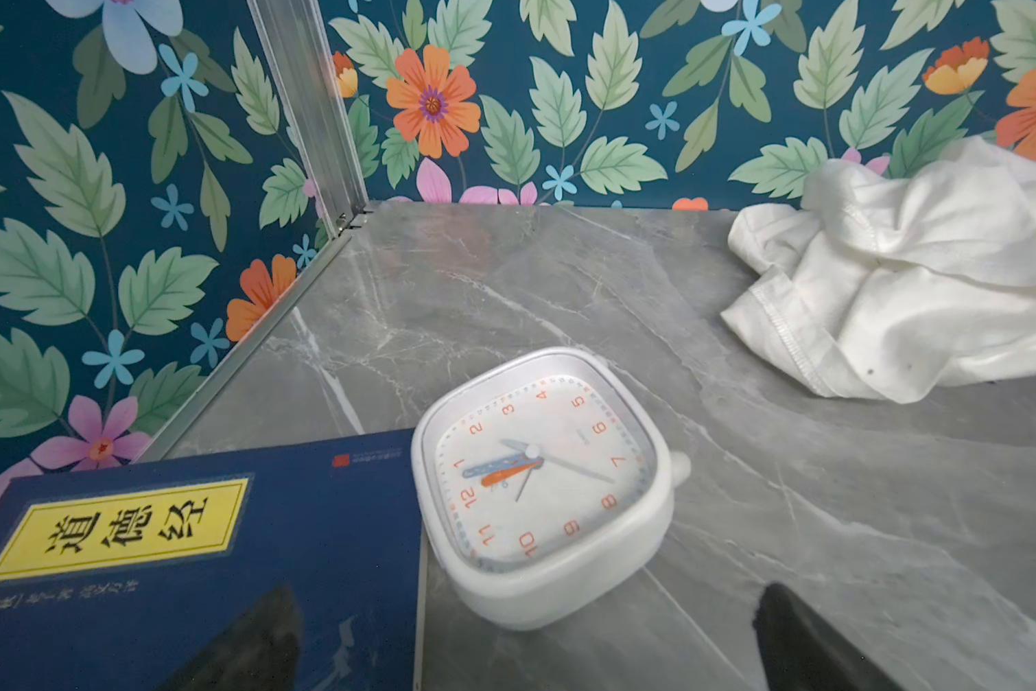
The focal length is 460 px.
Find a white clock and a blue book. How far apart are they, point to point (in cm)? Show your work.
White clock: at (546, 468), depth ≈ 17.7 cm
Blue book: at (171, 608), depth ≈ 16.8 cm
Gap in the image plane ≈ 14.5 cm
Depth gap = 17.7 - 16.8 = 0.9 cm
Total distance = sqrt(gap in the image plane^2 + depth gap^2) = sqrt(14.5^2 + 0.9^2) = 14.5 cm
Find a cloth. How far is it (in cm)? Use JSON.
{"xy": [994, 267], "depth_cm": 22.5}
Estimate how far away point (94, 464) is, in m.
0.277
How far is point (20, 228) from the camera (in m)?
0.238
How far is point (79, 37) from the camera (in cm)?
25.8
